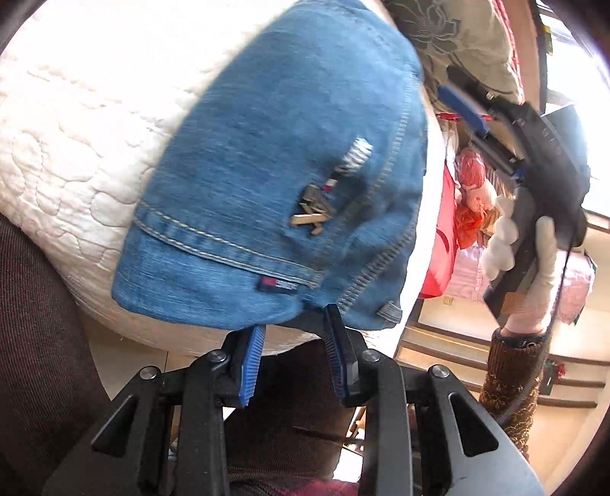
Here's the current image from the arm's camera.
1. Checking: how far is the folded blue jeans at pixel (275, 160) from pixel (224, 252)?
Close to 4.1 cm.
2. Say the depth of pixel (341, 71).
8.3 cm.
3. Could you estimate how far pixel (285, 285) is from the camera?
About 11.0 cm.
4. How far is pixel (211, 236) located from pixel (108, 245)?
6.9 cm
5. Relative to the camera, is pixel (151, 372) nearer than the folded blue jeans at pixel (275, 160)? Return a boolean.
True
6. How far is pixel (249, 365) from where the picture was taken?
7.7 cm or so.
